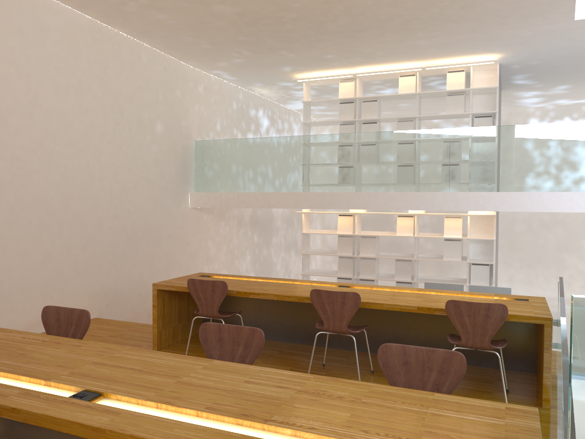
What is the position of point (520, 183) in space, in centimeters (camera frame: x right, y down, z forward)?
(261, -41, 580)

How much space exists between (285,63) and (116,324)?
13.8 ft

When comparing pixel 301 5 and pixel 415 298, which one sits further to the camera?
pixel 301 5

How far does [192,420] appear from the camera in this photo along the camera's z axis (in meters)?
1.76

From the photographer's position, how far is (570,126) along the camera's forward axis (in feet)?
18.3

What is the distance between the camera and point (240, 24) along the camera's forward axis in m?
5.86

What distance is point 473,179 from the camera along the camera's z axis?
5997 millimetres

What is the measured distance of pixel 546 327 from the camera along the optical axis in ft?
10.8

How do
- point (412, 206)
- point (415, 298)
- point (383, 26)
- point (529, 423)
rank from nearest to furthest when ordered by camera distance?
point (529, 423), point (415, 298), point (383, 26), point (412, 206)

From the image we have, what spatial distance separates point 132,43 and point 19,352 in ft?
15.7

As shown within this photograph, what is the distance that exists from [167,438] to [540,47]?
6633mm

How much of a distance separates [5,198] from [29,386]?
10.6 ft

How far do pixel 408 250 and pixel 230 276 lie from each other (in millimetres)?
7368

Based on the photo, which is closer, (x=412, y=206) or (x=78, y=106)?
(x=78, y=106)

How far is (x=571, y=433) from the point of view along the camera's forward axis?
1.09 meters

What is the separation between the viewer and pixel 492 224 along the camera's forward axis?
7.23 meters

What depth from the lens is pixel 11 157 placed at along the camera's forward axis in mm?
4771

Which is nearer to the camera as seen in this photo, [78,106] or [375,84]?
[78,106]

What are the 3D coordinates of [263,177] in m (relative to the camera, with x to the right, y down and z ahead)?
(-0.41, -0.59, 7.08)

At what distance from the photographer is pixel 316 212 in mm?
7792

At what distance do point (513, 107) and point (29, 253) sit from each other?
31.1ft

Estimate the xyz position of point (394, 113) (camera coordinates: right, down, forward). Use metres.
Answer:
(2.27, -2.36, 11.30)

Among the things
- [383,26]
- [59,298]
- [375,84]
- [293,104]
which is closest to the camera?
[59,298]
